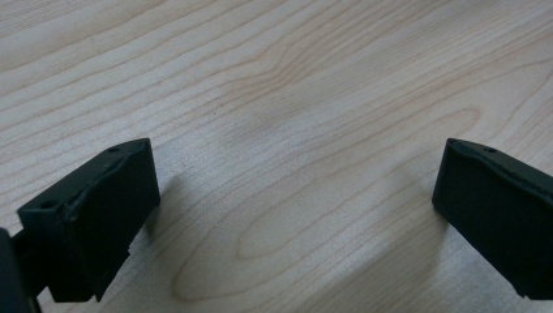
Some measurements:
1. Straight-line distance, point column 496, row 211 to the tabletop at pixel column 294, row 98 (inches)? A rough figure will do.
3 inches
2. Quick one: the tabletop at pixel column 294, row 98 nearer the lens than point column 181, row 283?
No
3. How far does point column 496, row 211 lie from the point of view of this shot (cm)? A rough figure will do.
7 centimetres
